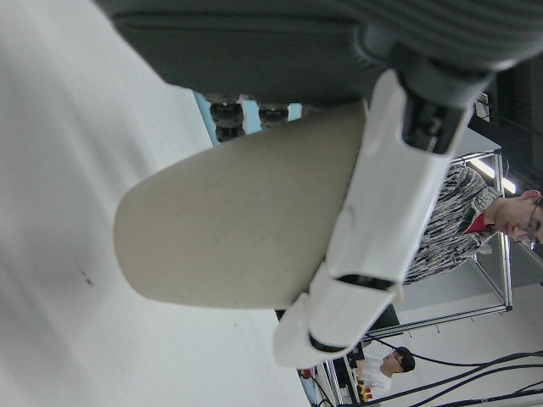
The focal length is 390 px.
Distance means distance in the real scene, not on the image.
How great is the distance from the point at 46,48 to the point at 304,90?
0.616 feet

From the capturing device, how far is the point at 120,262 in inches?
5.52

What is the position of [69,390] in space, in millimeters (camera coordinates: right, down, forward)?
(-89, 83, 171)

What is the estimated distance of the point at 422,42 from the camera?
62 mm

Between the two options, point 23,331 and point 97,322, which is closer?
point 23,331

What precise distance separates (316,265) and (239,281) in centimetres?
2.4

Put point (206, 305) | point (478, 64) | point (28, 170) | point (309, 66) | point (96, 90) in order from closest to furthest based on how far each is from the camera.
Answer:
point (478, 64) → point (309, 66) → point (206, 305) → point (28, 170) → point (96, 90)

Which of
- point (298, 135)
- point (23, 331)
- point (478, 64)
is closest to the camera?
point (478, 64)

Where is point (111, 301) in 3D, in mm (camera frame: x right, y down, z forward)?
(-89, 55, 216)

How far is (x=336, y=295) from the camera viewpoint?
0.306 feet

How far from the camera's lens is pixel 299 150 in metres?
0.110

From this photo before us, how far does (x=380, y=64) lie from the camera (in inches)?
3.18

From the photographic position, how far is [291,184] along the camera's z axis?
4.25 inches

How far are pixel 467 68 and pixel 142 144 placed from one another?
273 mm

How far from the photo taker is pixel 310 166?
0.107 meters

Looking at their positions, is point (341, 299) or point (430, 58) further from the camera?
point (341, 299)

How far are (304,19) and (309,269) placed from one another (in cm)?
6.4

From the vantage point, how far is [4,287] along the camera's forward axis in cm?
15.3

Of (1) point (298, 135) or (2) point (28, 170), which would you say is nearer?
(1) point (298, 135)

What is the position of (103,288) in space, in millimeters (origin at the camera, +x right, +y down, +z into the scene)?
(-92, 47, 211)

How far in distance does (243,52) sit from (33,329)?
0.148 meters

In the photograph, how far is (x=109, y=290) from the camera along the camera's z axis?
0.217 meters

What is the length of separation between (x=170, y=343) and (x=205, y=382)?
0.061 metres
